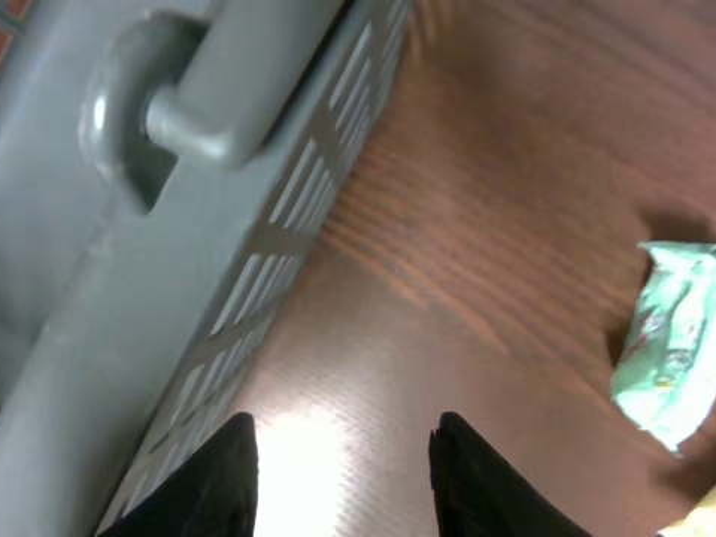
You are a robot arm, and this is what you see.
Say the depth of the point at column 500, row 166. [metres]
approx. 0.318 metres

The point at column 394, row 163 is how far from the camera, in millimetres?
approx. 323 millimetres

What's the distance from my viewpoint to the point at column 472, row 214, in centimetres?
approx. 31.9 centimetres

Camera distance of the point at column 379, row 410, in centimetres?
approx. 31.9 centimetres

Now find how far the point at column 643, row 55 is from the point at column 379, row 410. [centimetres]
approx. 28.4 centimetres

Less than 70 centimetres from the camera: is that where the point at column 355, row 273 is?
yes

